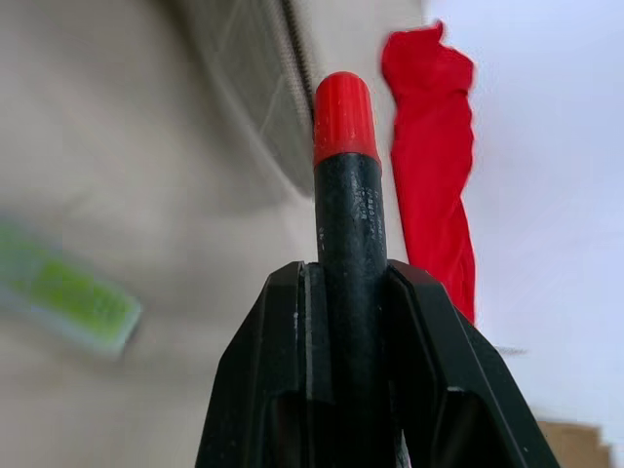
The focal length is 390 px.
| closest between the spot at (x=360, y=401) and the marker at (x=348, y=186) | the spot at (x=360, y=401) |
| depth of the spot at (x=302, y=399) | 0.06 meters |
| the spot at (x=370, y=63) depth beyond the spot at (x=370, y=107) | 0.35 meters |
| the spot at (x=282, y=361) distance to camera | 0.06 meters |
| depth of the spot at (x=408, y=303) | 0.07 meters |
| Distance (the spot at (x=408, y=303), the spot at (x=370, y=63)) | 0.45 meters |
